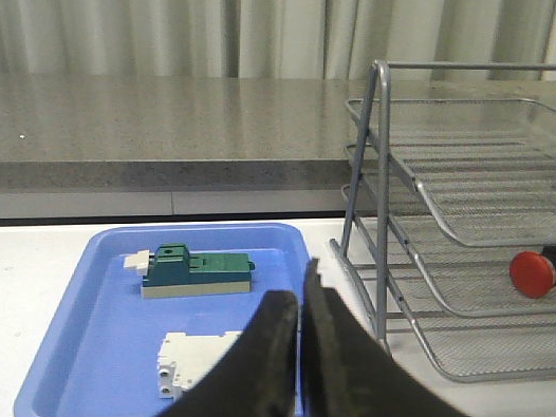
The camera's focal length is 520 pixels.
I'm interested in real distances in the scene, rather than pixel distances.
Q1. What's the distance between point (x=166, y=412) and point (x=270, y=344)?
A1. 1.0 inches.

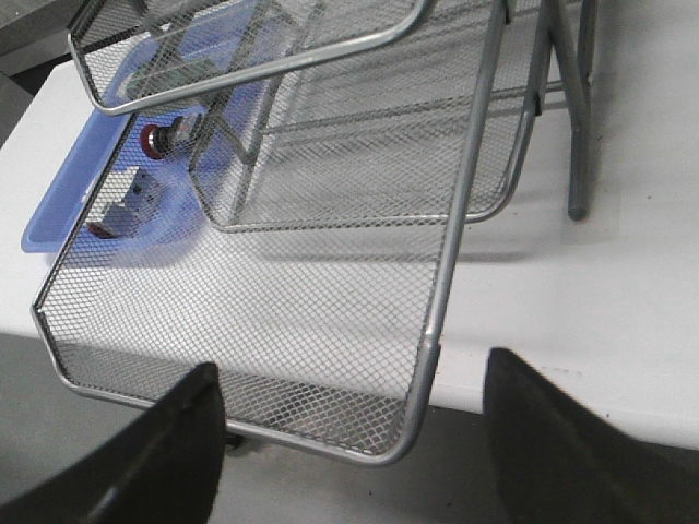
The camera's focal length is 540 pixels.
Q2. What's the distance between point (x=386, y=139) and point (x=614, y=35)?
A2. 6.7 inches.

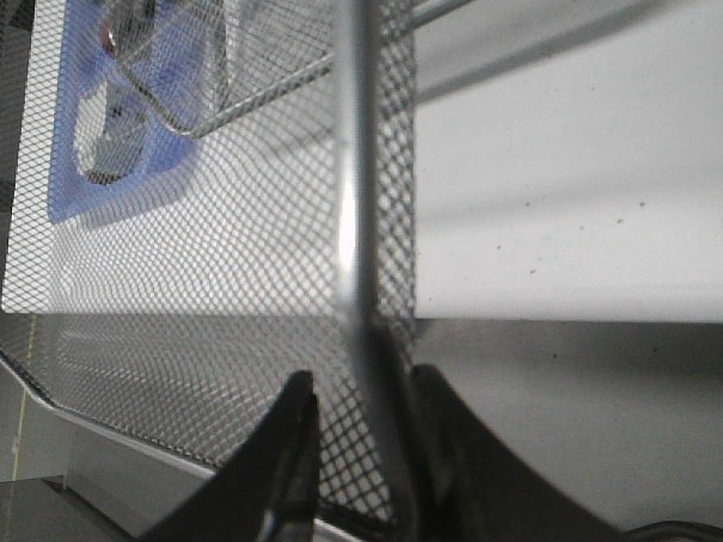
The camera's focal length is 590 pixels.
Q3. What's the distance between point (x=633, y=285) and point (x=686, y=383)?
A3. 29.9 inches.

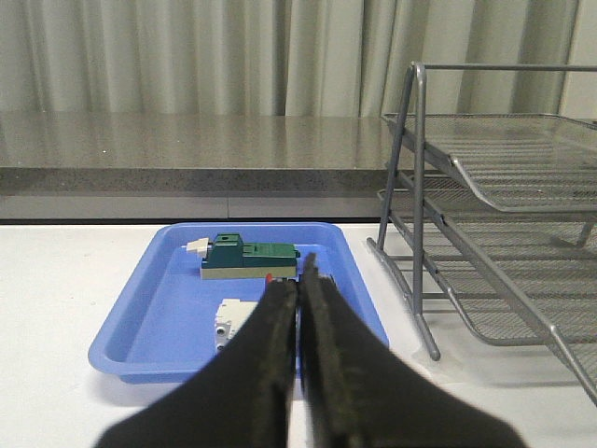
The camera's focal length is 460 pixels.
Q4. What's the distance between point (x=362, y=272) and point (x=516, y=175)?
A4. 9.0 inches.

